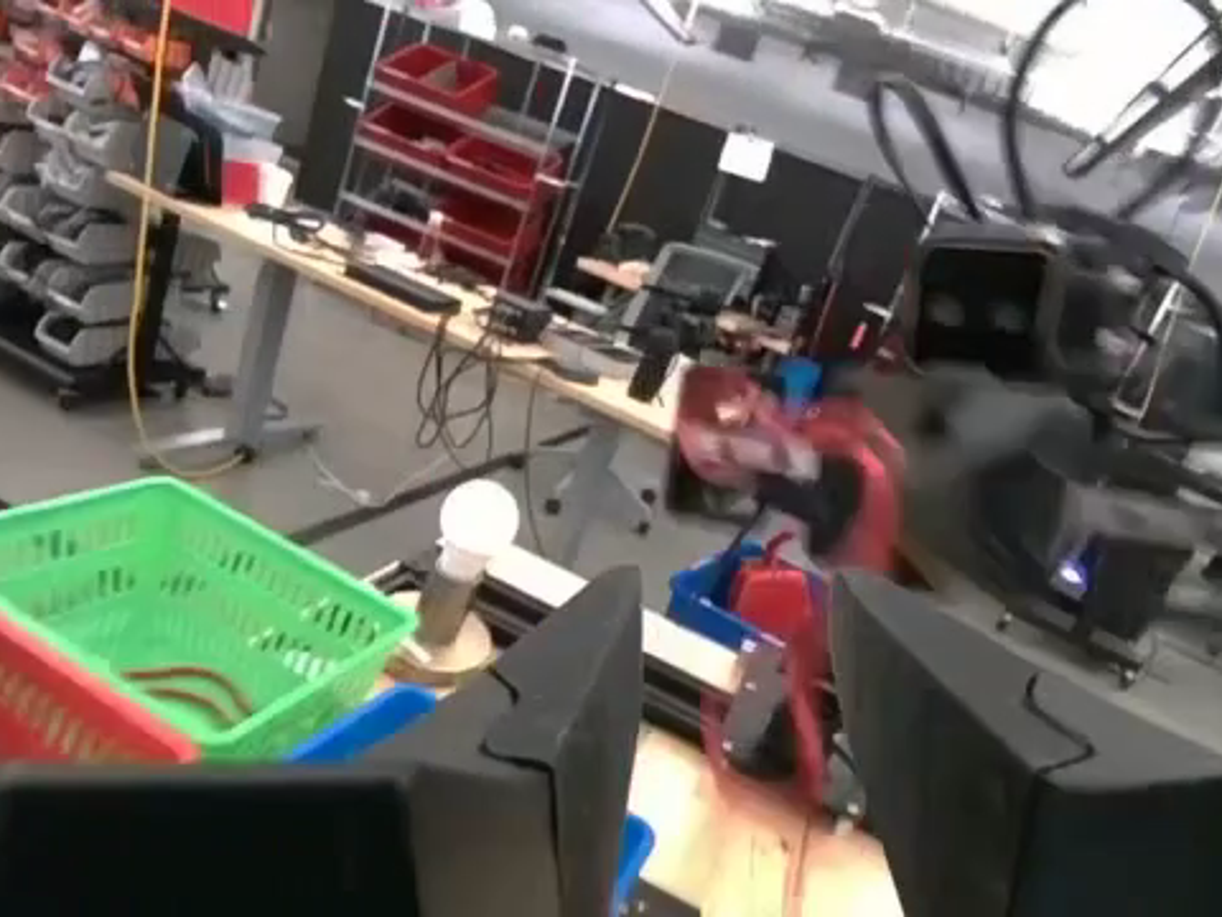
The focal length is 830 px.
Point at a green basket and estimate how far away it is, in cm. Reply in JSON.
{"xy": [141, 576], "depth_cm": 38.6}
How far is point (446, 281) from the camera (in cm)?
237.4
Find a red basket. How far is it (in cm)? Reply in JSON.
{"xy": [431, 72], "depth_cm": 469.9}
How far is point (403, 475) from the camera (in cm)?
288.5
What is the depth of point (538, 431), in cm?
361.4
